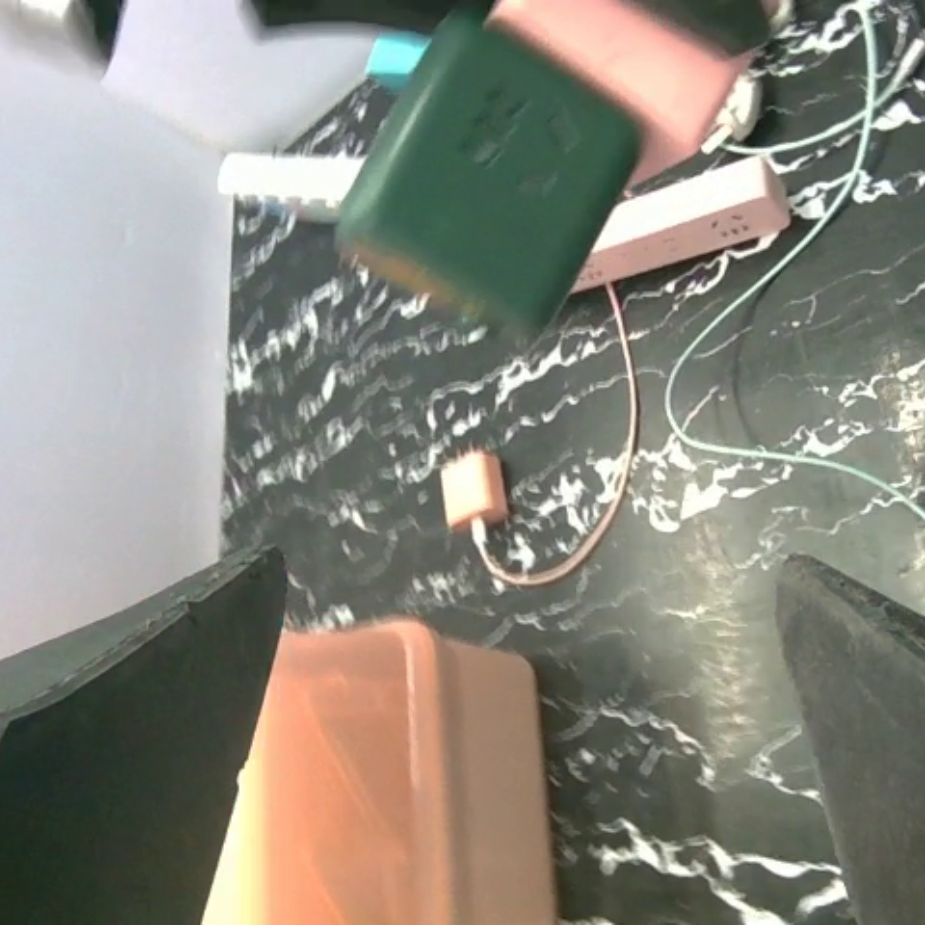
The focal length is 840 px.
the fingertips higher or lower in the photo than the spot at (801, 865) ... higher
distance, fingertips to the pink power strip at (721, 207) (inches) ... 15
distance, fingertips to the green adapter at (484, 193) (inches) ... 4
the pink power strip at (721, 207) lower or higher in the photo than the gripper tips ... higher
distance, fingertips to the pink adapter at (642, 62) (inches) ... 5
